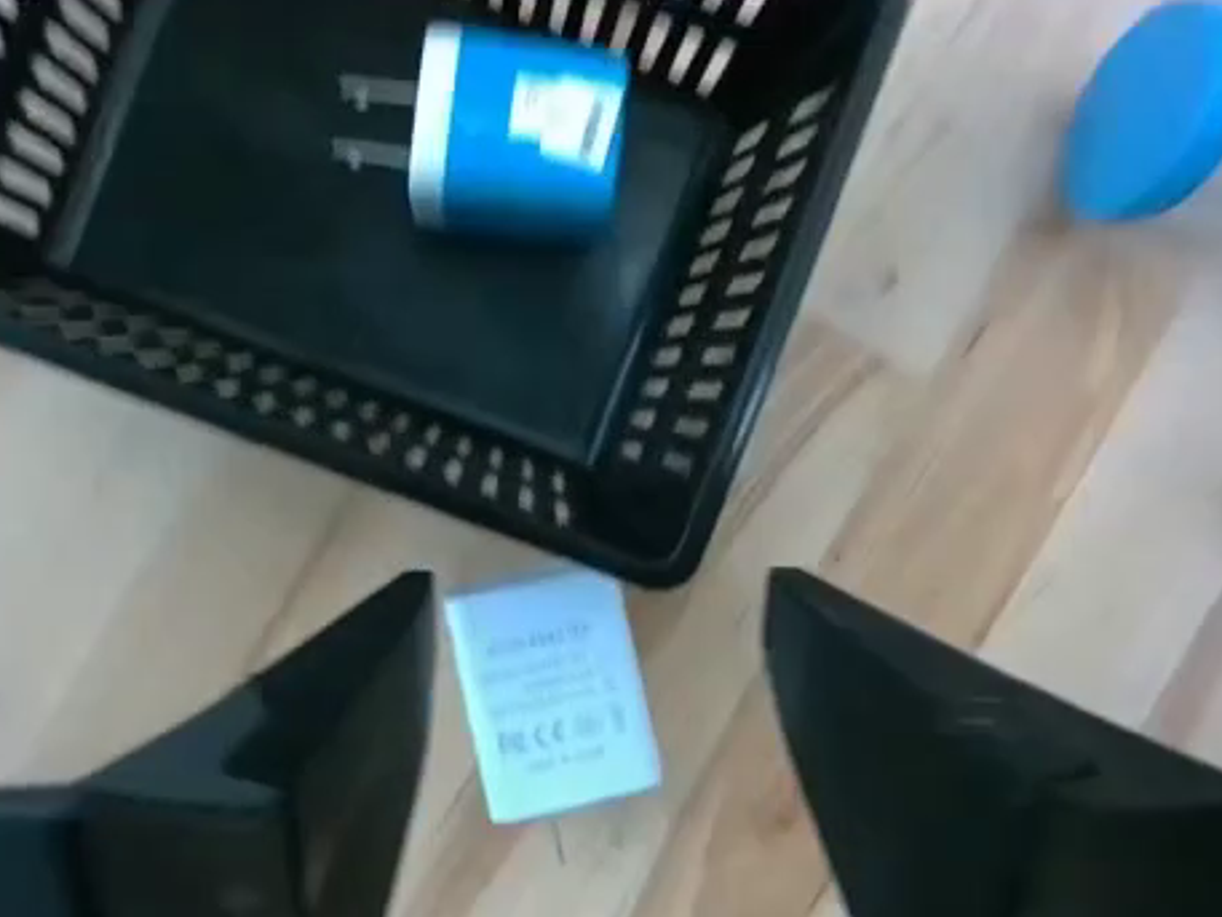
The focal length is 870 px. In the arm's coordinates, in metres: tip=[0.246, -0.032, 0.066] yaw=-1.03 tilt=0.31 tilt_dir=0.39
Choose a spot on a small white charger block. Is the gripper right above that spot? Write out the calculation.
Small white charger block: pixel (552, 699)
Where the gripper would land: (581, 562)
Gap right in the picture ≈ -0.002 m
Gap up in the picture ≈ -0.033 m
Picture right, in the arm's axes = (cos(yaw), sin(yaw)) = (cos(-1.03), sin(-1.03)) = (0.515, -0.857)
Picture up, in the arm's axes = (-sin(yaw), cos(yaw)) = (0.857, 0.515)
Move = gap right * picture right + gap up * picture up = -0.002 * (0.515, -0.857) + (-0.033) * (0.857, 0.515) = (-0.029, -0.015) m
Goal = tip + move = (0.246, -0.032) + (-0.029, -0.015) = (0.217, -0.047) m
Length of the move = sqrt((-0.029)^2 + (-0.015)^2) = 0.033 m
Lined up (within 0.02 m)? 0.033 >= 0.02, so no
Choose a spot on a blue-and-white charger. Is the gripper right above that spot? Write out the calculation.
Blue-and-white charger: pixel (514, 129)
Where the gripper would land: (581, 562)
Gap right in the picture ≈ -0.009 m
Gap up in the picture ≈ 0.076 m
Picture right, in the arm's axes = (cos(yaw), sin(yaw)) = (cos(-1.03), sin(-1.03)) = (0.515, -0.857)
Picture up, in the arm's axes = (-sin(yaw), cos(yaw)) = (0.857, 0.515)
Move = gap right * picture right + gap up * picture up = -0.009 * (0.515, -0.857) + 0.076 * (0.857, 0.515) = (0.060, 0.047) m
Goal = tip + move = (0.246, -0.032) + (0.060, 0.047) = (0.306, 0.015) m
Length of the move = sqrt(0.060^2 + 0.047^2) = 0.076 m
Lined up (within 0.02 m)? 0.076 >= 0.02, so no
